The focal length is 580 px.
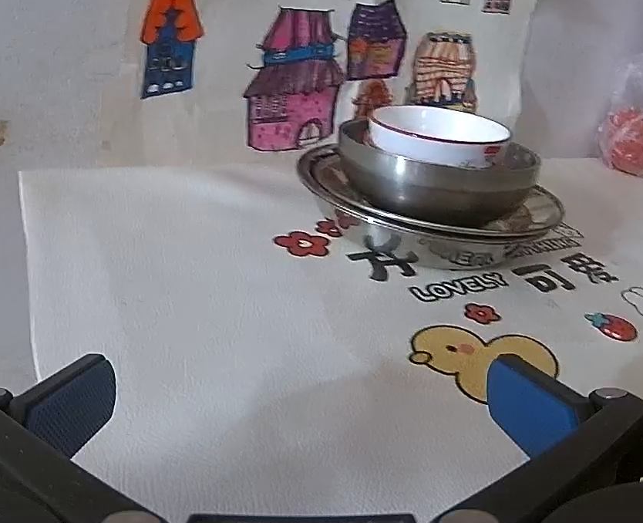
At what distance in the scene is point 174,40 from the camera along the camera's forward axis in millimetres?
365

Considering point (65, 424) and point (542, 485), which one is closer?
point (542, 485)

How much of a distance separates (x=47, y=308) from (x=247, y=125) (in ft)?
0.76

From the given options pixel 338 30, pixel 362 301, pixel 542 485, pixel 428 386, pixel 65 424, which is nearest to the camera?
pixel 542 485

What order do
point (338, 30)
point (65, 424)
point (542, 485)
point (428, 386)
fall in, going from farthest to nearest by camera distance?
point (338, 30) > point (428, 386) > point (65, 424) > point (542, 485)

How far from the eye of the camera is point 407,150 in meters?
0.31

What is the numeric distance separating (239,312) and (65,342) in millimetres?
78

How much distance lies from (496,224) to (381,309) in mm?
100

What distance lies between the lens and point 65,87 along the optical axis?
1.127ft

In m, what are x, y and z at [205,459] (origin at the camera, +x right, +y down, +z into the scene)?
(-0.037, 0.065, 0.179)

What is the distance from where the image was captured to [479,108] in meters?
0.51

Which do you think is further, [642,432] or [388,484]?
[388,484]

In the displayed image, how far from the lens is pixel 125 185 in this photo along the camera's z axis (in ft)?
1.18

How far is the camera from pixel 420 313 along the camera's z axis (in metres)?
0.28

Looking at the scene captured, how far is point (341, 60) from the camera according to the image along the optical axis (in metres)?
0.42

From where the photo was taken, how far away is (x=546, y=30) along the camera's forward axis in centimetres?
52.0

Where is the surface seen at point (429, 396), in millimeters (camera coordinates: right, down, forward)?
(43, 54, 224)

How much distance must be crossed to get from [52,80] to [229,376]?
24.6cm

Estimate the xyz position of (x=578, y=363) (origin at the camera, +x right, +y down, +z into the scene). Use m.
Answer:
(0.123, 0.050, 0.254)

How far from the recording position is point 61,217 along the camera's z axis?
30.8 cm

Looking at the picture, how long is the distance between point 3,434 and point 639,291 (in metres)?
0.36

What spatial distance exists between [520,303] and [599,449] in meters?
0.24

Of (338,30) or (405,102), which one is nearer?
(338,30)
